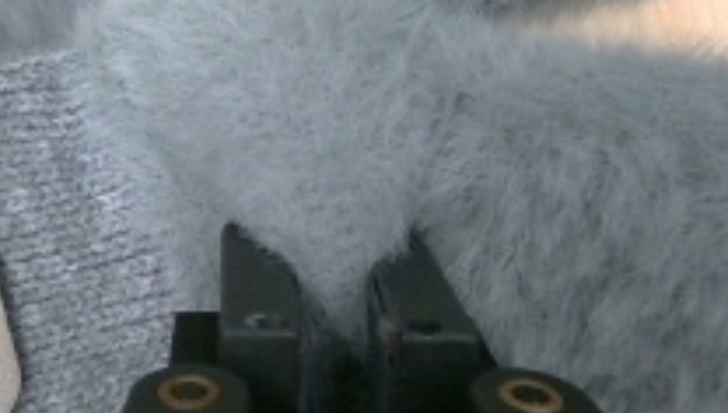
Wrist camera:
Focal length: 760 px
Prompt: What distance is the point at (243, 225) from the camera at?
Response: 3.6 inches.

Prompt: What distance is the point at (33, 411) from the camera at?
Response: 3.5 inches.

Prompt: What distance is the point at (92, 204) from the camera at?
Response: 3.6 inches.

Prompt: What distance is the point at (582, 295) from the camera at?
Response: 4.1 inches.

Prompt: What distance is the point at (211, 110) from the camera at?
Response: 3.7 inches.

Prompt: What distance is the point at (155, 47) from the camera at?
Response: 3.9 inches.

